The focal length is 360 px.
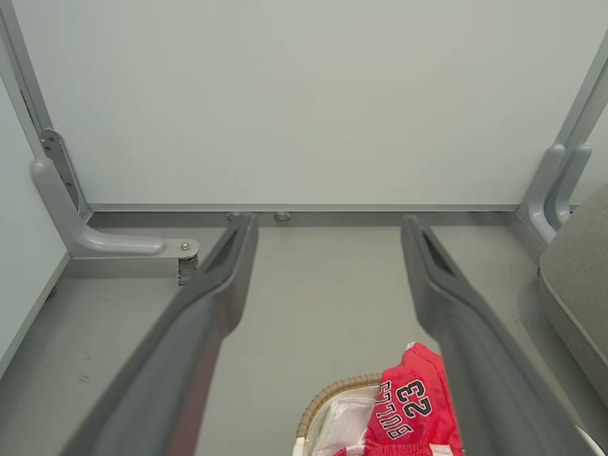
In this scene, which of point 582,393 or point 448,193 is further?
point 448,193

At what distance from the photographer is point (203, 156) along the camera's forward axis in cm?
71.2

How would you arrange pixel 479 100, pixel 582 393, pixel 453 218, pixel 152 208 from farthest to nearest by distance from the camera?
1. pixel 453 218
2. pixel 152 208
3. pixel 479 100
4. pixel 582 393

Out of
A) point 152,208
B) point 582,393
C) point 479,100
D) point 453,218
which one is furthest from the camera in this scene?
point 453,218

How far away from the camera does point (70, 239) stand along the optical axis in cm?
63.0

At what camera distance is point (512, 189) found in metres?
0.81

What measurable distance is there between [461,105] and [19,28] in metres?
0.76

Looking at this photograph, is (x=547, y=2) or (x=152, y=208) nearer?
(x=547, y=2)

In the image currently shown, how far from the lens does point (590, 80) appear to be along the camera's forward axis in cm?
66.2

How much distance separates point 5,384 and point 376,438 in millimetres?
564

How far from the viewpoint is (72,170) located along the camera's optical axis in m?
0.71

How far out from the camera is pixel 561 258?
56.0 cm

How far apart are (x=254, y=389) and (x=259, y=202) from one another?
15.17 inches

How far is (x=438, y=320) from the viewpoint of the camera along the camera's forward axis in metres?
0.09

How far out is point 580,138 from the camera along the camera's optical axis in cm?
73.5

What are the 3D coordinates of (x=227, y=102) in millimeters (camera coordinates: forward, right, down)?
(649, -137, -226)

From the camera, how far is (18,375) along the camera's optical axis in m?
0.56

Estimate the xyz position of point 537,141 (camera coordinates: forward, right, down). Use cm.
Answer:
(73.4, 50.0, -18.6)

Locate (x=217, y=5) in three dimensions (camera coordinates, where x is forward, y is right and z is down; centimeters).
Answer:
(55.6, -13.3, -34.5)

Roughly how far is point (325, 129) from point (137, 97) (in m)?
0.34

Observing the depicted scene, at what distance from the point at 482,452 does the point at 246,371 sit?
571 millimetres

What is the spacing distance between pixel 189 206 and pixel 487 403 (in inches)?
30.56
